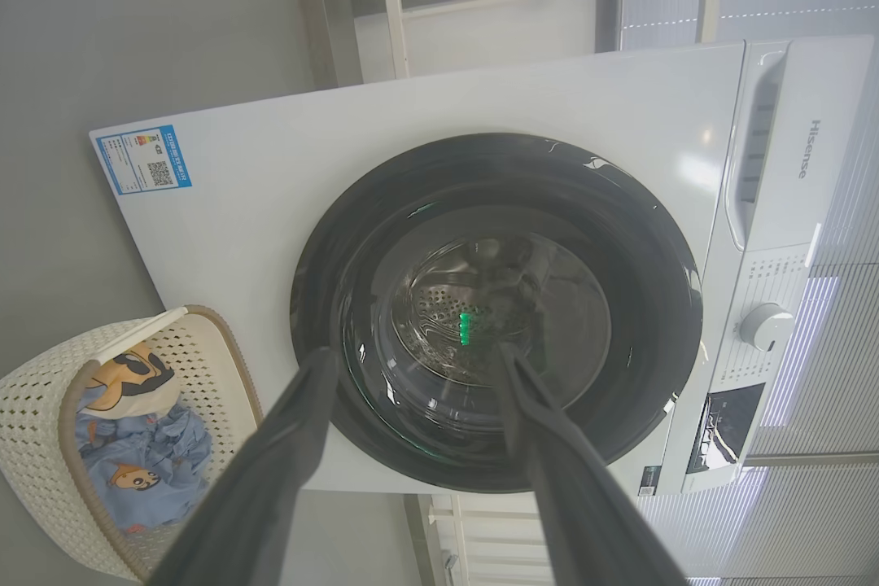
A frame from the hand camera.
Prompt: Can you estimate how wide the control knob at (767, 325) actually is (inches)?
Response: 2.3 inches

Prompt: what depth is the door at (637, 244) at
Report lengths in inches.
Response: 16.4 inches

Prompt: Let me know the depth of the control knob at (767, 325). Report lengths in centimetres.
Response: 45.6 centimetres

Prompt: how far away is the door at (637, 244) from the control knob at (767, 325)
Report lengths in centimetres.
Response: 19.9 centimetres

